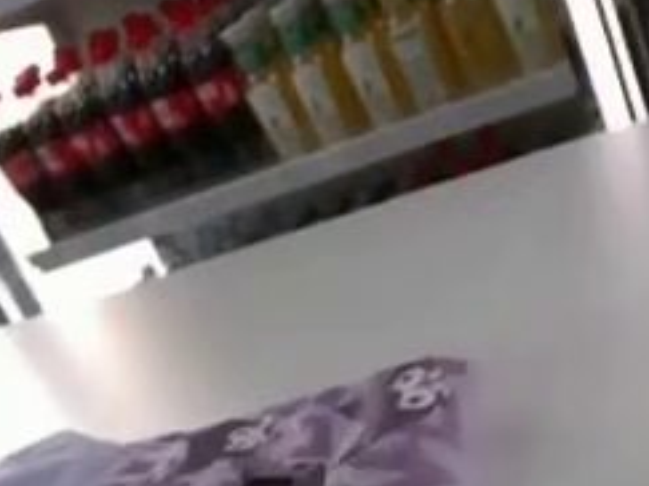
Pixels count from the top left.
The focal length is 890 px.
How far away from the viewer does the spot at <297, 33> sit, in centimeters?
121.4 centimeters

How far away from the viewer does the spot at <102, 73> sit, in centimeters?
134.2 centimeters

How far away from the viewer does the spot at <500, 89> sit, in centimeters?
111.3 centimeters

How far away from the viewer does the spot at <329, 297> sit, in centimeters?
54.3 centimeters

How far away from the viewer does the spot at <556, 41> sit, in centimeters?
108.2 centimeters

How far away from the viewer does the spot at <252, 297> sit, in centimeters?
60.3 centimeters

